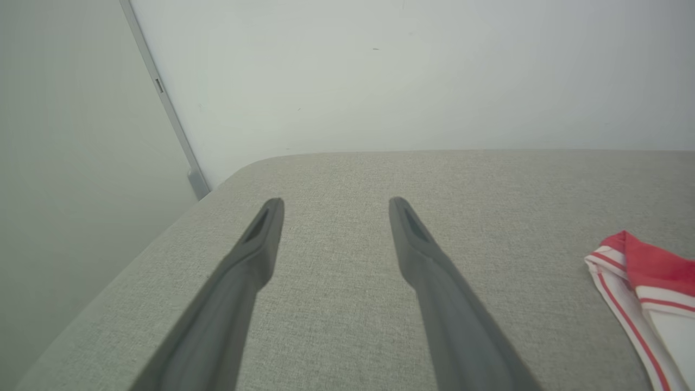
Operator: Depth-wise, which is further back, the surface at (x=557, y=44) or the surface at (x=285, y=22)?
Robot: the surface at (x=285, y=22)
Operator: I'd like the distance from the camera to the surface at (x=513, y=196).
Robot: about 31.3cm
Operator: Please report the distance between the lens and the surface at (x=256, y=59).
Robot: about 65.0cm
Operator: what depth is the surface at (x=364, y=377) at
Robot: about 18.1cm
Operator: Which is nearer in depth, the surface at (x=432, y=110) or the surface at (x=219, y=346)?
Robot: the surface at (x=219, y=346)
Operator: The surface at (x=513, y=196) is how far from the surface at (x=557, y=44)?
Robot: about 40.3cm
